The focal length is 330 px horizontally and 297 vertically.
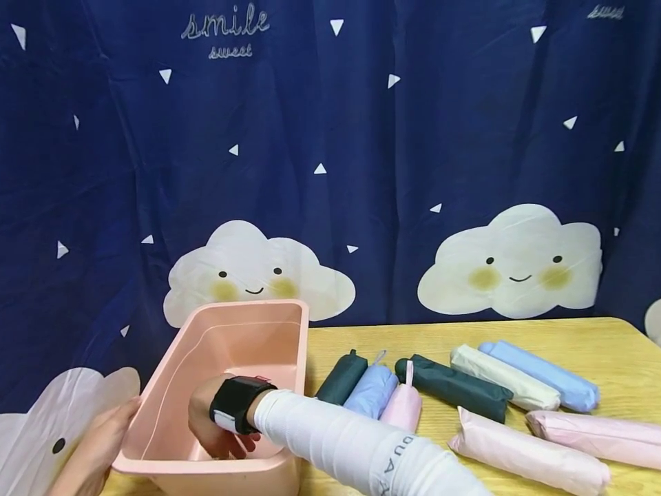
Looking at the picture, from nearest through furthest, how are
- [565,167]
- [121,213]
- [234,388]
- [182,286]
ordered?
[234,388], [121,213], [565,167], [182,286]

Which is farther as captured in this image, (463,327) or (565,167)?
(463,327)

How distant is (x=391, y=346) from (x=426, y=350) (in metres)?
0.07

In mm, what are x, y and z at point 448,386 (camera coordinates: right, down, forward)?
(197, 258, 568)

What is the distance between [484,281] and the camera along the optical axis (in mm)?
753

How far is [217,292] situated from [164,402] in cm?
31.9

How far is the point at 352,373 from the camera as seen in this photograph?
23.95 inches

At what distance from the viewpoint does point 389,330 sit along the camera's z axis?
76.6 cm

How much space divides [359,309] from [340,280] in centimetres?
10.4

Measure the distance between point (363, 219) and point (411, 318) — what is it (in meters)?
0.29

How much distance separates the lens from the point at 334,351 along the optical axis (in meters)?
0.71

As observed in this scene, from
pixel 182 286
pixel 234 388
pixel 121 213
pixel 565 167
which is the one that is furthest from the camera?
pixel 182 286

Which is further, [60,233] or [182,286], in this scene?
[182,286]

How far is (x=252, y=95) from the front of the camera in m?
0.58

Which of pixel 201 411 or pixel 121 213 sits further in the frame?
pixel 121 213

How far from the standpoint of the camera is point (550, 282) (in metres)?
0.75

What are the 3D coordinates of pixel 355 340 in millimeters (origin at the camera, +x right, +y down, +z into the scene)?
(56, 230, 744)

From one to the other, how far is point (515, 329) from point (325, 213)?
49.8 centimetres

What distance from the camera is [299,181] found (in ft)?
2.14

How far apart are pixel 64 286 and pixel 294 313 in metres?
0.35

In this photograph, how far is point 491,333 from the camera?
0.74m

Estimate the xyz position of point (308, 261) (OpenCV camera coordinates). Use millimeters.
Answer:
(-49, 33, 715)

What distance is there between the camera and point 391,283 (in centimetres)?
74.5
